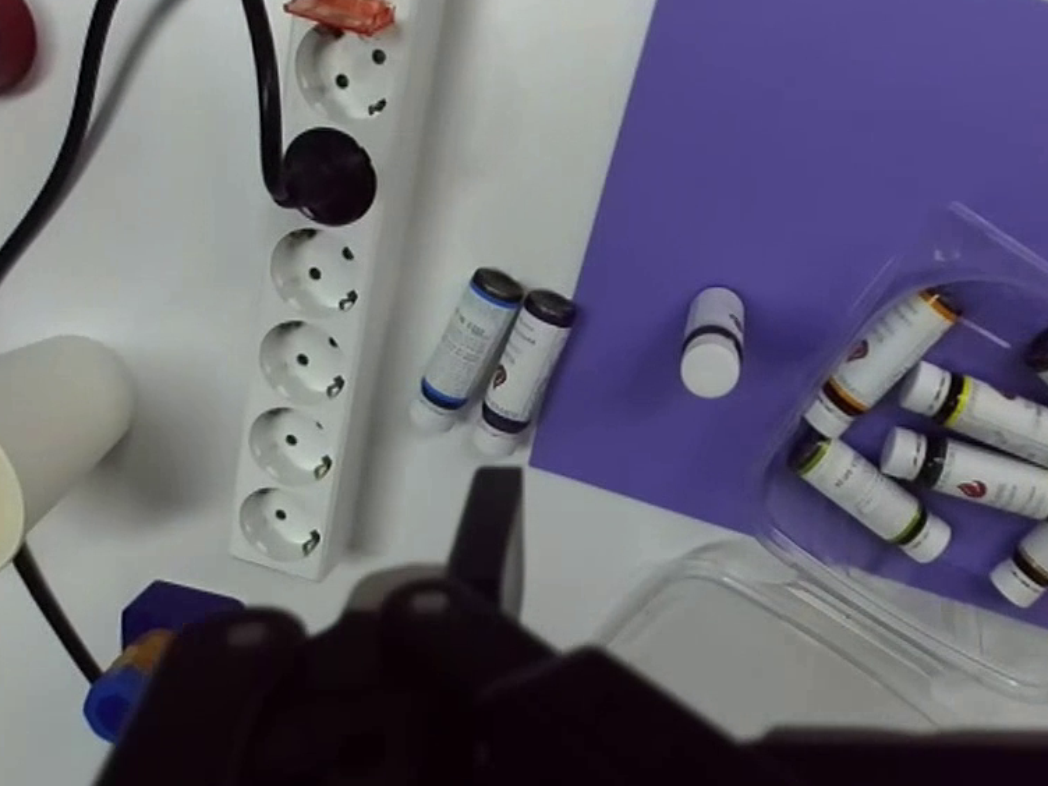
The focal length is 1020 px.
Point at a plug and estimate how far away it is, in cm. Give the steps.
Location: (328, 179)
Edges: (315, 220), (344, 133)
Size in the image = √((344 − 315)² + (220 − 133)²) = 92 px
Physical size ≈ 3.7 cm
Depth = focal length × physical size / size in the image = 1020 × 3.7 / 92 = 41.0 cm
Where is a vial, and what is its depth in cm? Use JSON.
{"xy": [712, 340], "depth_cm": 38.3}
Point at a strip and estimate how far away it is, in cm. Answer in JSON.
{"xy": [312, 318], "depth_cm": 44.1}
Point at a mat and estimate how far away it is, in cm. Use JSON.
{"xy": [857, 70], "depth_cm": 41.0}
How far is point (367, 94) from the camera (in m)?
0.415
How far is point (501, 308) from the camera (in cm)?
44.5
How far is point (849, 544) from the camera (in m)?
0.484
